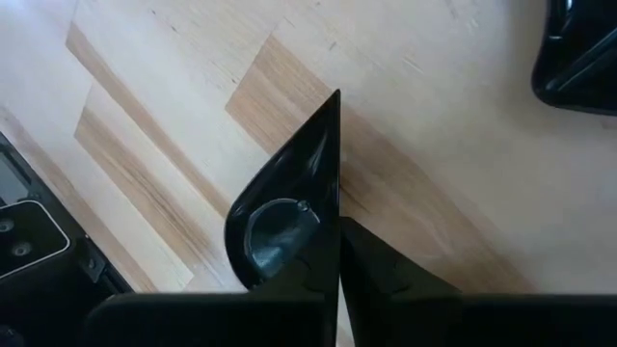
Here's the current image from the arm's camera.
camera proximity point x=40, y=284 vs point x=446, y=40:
point x=446, y=40
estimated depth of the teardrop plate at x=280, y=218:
4.8 inches
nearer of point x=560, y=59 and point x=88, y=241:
point x=560, y=59
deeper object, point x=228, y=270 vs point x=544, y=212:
point x=228, y=270
